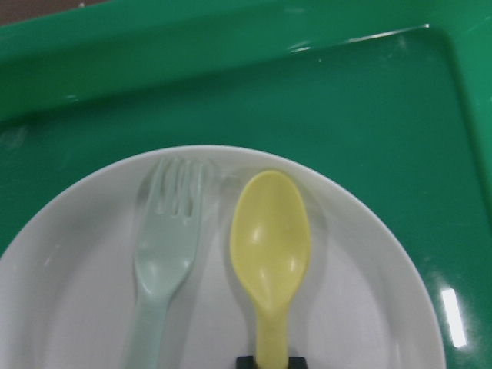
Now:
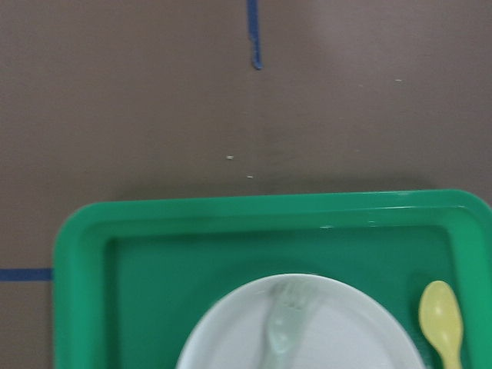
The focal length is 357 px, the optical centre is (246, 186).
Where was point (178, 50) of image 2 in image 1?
out of view
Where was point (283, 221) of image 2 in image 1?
[141, 60]
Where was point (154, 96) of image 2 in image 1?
out of view
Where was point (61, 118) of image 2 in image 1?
out of view
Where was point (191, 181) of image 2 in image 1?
out of view
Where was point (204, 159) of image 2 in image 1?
out of view
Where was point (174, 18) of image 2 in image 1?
out of view
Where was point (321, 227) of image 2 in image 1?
[225, 66]
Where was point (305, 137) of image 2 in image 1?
out of view
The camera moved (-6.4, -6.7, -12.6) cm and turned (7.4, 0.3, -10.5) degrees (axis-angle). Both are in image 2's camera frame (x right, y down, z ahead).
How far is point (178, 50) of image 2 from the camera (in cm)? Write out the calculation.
In image 1: out of view, so can't triangulate
Depth by eye ~ 31.7 cm
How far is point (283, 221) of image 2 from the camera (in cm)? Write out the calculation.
In image 1: (141, 60)
Lens distortion: small
With the camera's turn undone = (141, 60) rotated by (-7.4, -0.3, 10.5) degrees = (163, 93)
Disparity in y = 93 - 221 = -128 px
Pixels from centre = 93 - 186 = -93 px
Depth = (focal length * move down - pixels from centre * move ahead) / disparity = (357 * (-6.7) - (-93) * (-12.6)) / (-128) = (-2391.9 - 1171.8) / (-128) = -3563.7 / (-128) = 27.8 cm
